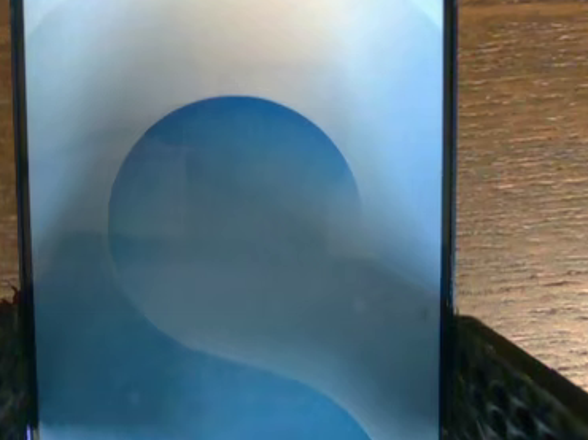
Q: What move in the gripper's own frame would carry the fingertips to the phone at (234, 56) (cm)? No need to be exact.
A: Travel 0 centimetres left, 5 centimetres up and 2 centimetres forward.
